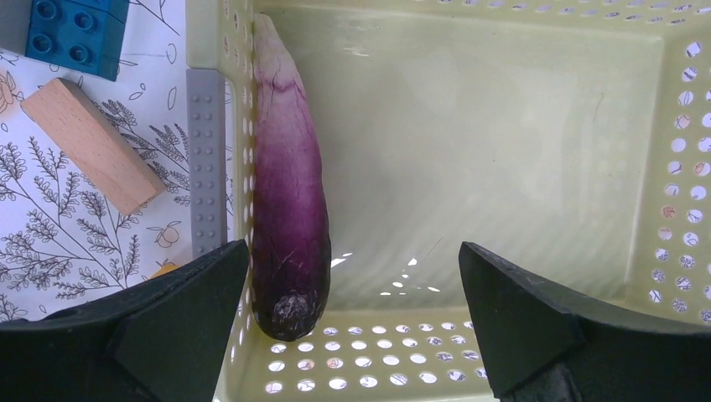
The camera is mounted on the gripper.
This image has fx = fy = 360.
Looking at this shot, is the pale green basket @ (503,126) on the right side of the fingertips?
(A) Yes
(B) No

A

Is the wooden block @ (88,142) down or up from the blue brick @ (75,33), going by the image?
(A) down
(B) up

A

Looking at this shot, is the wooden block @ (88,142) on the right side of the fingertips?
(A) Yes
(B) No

B

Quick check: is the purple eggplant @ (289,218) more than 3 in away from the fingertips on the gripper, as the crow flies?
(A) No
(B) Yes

A

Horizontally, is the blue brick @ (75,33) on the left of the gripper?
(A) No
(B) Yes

B

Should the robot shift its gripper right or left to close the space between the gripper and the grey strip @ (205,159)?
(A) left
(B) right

A

